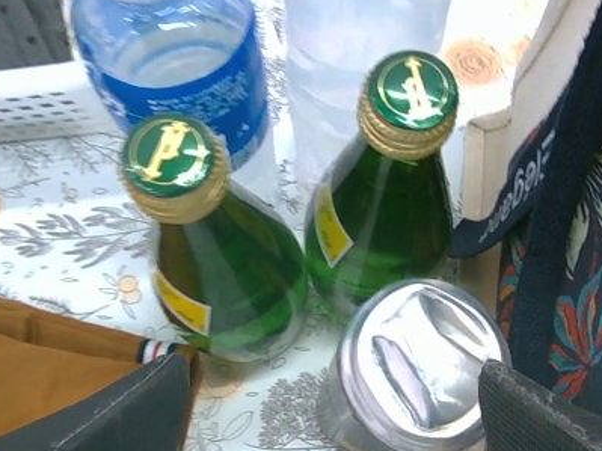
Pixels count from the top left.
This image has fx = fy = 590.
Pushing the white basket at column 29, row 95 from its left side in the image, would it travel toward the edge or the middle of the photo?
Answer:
The middle.
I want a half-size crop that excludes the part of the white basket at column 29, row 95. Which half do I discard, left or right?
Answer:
Left.
